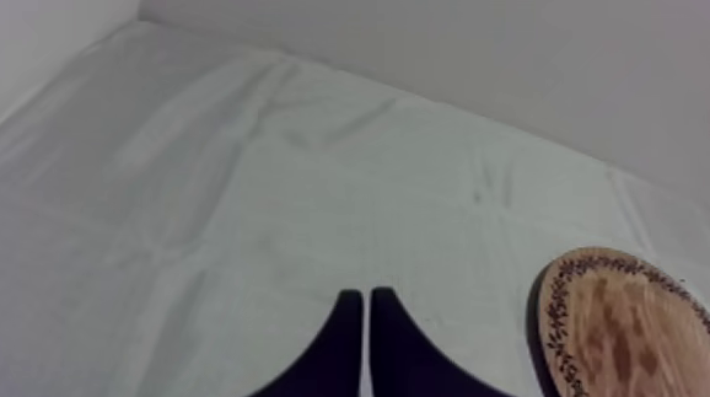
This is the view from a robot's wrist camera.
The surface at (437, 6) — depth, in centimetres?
60.0 centimetres
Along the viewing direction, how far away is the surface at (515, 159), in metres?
0.597 metres
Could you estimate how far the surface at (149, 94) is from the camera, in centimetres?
49.7 centimetres
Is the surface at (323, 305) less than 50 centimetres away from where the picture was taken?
yes
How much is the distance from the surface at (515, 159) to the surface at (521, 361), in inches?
12.8 inches
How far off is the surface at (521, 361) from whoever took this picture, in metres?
0.337 metres
